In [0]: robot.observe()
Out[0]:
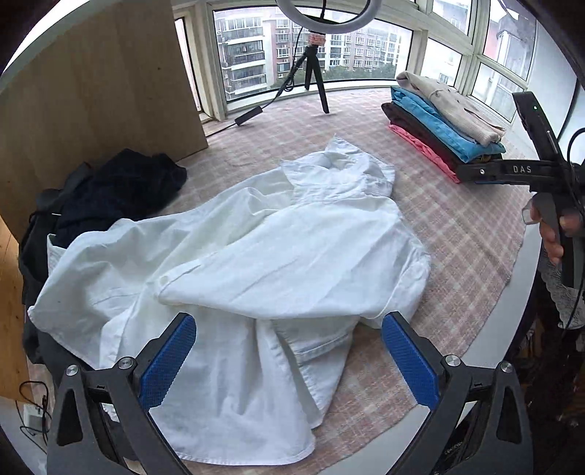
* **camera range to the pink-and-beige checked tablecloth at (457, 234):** 28 cm
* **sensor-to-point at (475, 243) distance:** 27 cm
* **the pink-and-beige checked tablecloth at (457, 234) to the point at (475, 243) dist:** 4 cm
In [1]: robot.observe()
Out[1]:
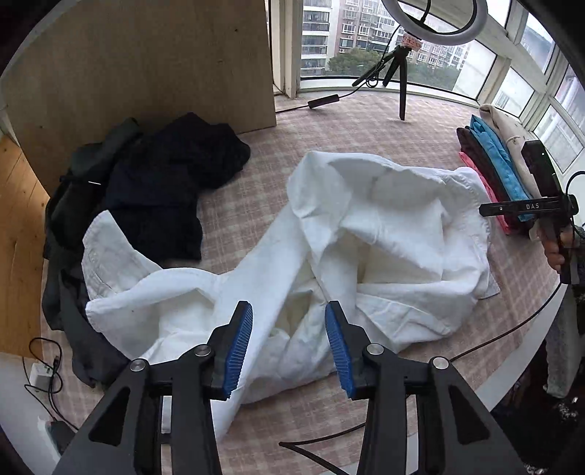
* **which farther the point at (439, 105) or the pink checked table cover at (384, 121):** The point at (439, 105)
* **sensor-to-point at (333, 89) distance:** 46 cm
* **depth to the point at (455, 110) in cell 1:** 48 cm
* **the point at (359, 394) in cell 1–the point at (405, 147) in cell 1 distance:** 44 cm
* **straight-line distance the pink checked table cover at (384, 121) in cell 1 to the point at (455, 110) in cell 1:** 37 cm
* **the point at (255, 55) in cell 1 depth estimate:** 27 cm
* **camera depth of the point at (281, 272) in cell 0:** 21 cm
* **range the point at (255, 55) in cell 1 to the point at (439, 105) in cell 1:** 58 cm
